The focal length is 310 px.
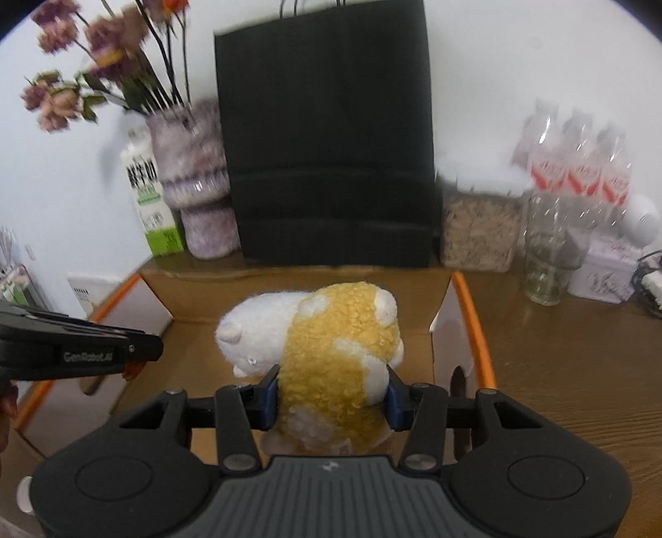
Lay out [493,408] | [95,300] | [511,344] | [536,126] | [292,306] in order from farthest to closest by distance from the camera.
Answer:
[95,300] → [536,126] → [511,344] → [292,306] → [493,408]

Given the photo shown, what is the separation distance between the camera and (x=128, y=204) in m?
0.581

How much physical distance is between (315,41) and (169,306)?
338 mm

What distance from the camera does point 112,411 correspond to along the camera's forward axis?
0.220 meters

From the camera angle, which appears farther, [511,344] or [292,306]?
[511,344]

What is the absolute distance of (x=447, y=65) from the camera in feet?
0.972

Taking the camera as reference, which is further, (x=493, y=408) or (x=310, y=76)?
(x=310, y=76)

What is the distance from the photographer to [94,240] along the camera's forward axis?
694 mm

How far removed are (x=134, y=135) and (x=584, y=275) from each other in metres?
0.693

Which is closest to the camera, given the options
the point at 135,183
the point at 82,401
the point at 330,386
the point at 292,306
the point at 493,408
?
the point at 493,408

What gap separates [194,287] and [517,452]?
12.19 inches

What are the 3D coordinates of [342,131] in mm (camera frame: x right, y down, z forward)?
(12, -179, 295)

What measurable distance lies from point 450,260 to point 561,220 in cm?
15.6

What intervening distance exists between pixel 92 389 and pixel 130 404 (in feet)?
0.134

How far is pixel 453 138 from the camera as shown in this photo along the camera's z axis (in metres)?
0.359

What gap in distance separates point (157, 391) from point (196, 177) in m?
0.278

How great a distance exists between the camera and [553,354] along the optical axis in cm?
24.0

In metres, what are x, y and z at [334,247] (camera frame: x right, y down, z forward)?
(0.004, -0.064, 0.382)

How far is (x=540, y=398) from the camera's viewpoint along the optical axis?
20.8 cm

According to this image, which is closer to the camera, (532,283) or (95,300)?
(532,283)

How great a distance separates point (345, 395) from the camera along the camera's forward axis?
0.356ft

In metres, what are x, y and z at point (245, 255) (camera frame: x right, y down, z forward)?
(-0.124, -0.062, 0.426)

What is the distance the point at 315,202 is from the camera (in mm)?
355
